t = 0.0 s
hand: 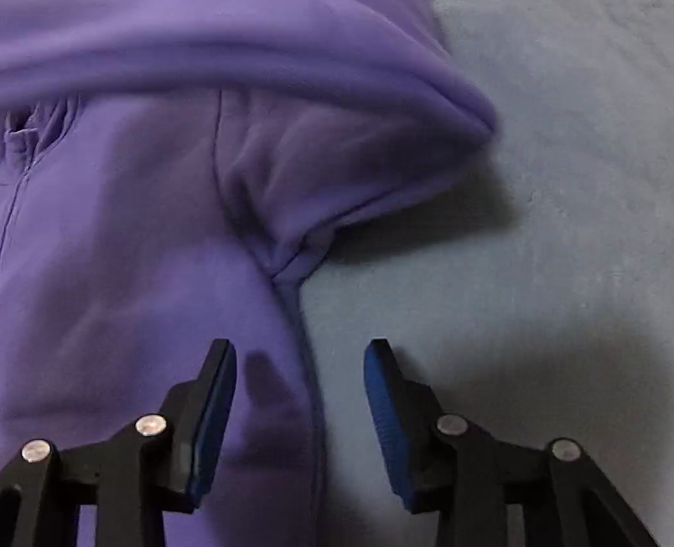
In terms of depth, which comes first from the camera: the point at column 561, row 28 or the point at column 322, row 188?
point at column 322, row 188
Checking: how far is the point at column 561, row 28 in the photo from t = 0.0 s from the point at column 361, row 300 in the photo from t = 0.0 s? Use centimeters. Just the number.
18.4
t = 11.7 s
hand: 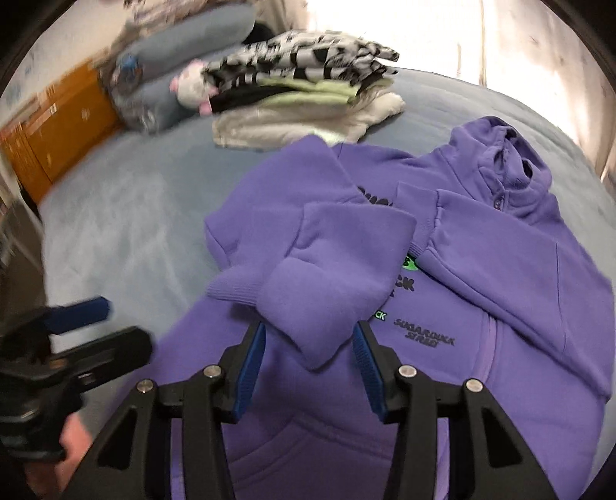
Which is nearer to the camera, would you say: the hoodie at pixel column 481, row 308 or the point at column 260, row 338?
point at column 260, row 338
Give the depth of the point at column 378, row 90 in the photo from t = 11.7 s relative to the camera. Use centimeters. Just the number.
34.6
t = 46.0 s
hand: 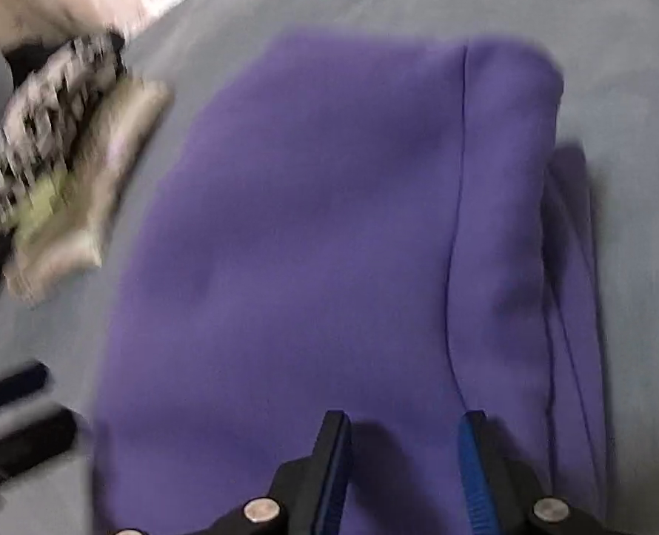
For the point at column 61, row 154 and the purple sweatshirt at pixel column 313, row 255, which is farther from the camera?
point at column 61, row 154
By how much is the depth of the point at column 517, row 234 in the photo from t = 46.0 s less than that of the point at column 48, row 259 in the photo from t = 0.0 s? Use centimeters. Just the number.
8.1
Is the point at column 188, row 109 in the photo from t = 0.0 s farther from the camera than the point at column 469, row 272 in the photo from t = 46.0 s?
yes
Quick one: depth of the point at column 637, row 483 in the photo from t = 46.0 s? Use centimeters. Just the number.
12.1
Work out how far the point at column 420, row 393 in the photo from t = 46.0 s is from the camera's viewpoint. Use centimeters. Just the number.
12.2
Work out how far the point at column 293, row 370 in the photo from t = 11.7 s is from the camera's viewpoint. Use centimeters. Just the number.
15.4
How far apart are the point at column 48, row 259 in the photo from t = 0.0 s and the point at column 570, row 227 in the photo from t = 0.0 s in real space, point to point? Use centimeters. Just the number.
28.8
